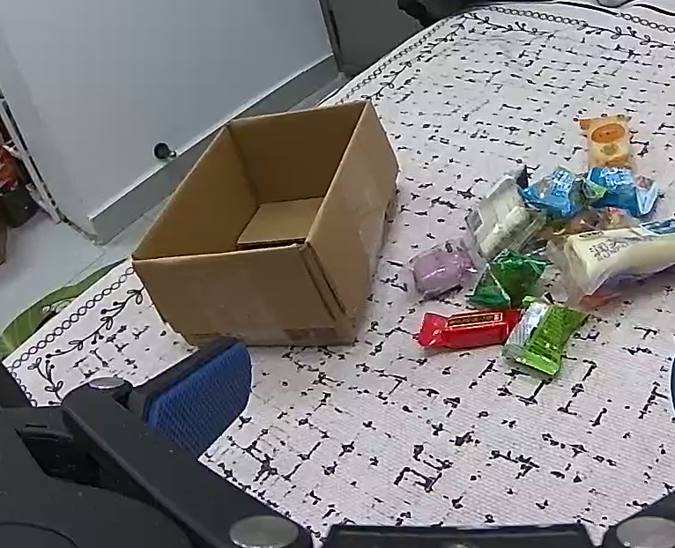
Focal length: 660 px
What's the depth to the surface at <474, 162>?
a) 164.3 centimeters b) 117.3 centimeters c) 59.8 centimeters d) 83.8 centimeters
Answer: c
How far off is the surface at <427, 216> from whoever took this picture?
a) 33.1 centimeters b) 56.4 centimeters
Answer: b
From the camera's point of view, is the surface at <324, 52> more than 300 centimeters away?
a) No b) Yes
Answer: a
Is the separation between the surface at <592, 236> and the camera under 20 centimeters?
a) No b) Yes
Answer: a
the depth at the surface at <336, 199>?
a) 21.0 centimeters b) 4.4 centimeters c) 9.6 centimeters d) 46.0 centimeters
Answer: d
The surface at <336, 199> from the surface at <122, 41>, distance?
a) 246.1 centimeters b) 125.4 centimeters
Answer: b
